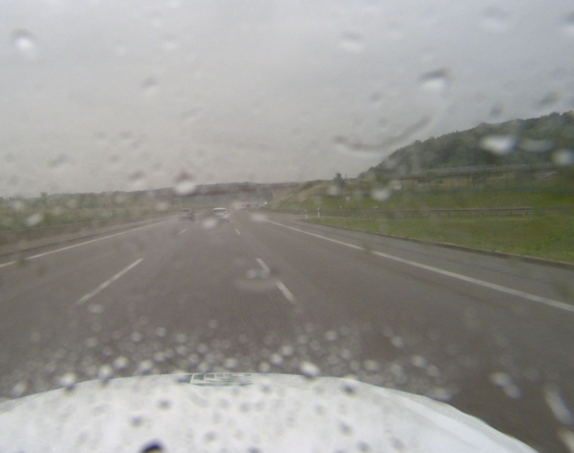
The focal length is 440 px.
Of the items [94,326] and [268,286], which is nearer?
[94,326]

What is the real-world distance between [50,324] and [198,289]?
3.04m

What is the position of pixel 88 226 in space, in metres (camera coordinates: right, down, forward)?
(-11.15, 0.03, 23.18)

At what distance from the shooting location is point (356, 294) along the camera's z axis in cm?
805

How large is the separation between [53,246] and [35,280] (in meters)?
9.41

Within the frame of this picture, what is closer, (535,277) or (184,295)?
(184,295)

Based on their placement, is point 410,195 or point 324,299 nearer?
point 324,299

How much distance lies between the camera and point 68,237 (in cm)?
1964

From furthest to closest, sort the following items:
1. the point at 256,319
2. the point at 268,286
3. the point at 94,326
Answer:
the point at 268,286, the point at 256,319, the point at 94,326

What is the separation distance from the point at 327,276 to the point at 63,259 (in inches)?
313

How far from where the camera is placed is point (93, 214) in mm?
26070

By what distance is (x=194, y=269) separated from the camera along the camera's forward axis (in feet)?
35.5

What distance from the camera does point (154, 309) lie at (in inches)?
248

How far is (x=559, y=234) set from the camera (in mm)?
17210

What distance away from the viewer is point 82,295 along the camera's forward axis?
7.39 metres

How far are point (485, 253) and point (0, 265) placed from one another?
14.6m

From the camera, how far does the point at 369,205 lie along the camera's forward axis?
62881mm

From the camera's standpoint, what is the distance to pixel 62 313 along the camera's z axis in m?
6.05

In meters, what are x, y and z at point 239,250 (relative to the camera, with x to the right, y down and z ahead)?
(-1.75, 0.82, 15.29)

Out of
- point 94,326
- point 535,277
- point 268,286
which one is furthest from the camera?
point 535,277

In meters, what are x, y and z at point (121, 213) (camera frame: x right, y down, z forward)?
(-13.61, -1.03, 34.35)

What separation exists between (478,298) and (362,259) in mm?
5199

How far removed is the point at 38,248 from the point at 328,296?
13.3 metres
